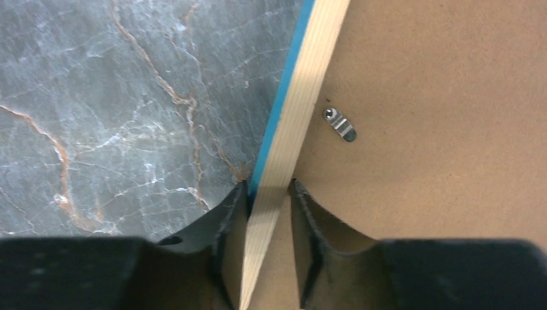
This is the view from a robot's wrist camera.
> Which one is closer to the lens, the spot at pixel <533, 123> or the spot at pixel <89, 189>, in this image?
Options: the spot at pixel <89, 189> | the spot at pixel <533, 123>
the spot at pixel <89, 189>
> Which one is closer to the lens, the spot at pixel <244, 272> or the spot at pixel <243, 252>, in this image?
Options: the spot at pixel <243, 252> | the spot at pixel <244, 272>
the spot at pixel <243, 252>
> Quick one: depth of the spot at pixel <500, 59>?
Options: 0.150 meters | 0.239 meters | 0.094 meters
0.150 meters
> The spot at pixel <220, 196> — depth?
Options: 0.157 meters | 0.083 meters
0.157 meters
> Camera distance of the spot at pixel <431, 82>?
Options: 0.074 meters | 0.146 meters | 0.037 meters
0.146 meters
